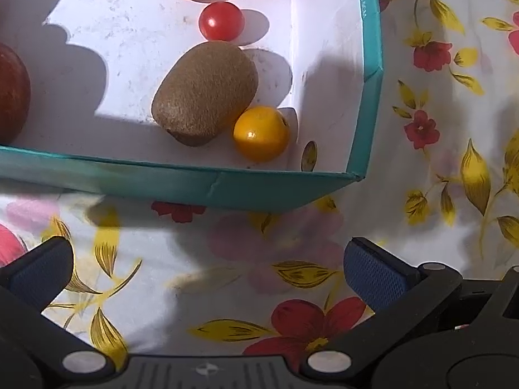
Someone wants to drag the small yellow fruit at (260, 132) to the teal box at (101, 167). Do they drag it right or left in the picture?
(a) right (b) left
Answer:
b
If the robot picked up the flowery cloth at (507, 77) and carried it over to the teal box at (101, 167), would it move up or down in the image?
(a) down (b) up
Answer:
a
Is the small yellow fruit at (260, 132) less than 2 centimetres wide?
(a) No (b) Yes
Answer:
a
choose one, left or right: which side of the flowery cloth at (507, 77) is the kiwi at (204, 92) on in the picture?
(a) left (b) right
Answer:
a
